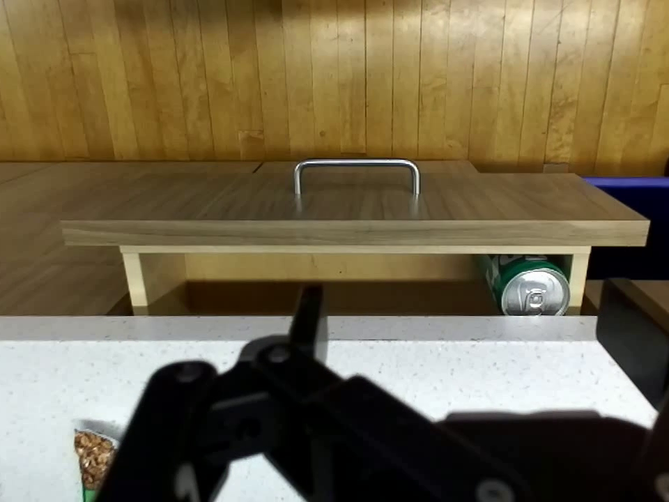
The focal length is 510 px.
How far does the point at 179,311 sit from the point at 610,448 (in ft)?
1.459

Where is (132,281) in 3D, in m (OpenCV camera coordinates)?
(-0.159, 0.024, 0.414)

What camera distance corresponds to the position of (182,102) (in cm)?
114.1

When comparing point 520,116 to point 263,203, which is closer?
point 263,203

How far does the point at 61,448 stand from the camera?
39.5 cm

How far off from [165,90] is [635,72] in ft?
3.329

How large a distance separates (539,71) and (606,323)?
1.067m

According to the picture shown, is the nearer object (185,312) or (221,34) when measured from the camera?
(185,312)

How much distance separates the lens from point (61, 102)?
1161 millimetres

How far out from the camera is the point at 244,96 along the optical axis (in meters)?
1.130

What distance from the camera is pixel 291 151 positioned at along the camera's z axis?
45.94 inches

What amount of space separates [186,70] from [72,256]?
660mm

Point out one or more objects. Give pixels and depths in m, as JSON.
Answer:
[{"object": "open drawer", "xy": [355, 233], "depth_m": 0.380}, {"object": "green can", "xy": [534, 289], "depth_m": 0.388}]

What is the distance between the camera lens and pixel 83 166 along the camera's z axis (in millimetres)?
1056

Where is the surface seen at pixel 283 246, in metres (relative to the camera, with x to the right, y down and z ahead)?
(-0.037, -0.003, 0.386)

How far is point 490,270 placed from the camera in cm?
42.4

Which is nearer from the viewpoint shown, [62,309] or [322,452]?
[322,452]

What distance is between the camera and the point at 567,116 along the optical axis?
1.101 m
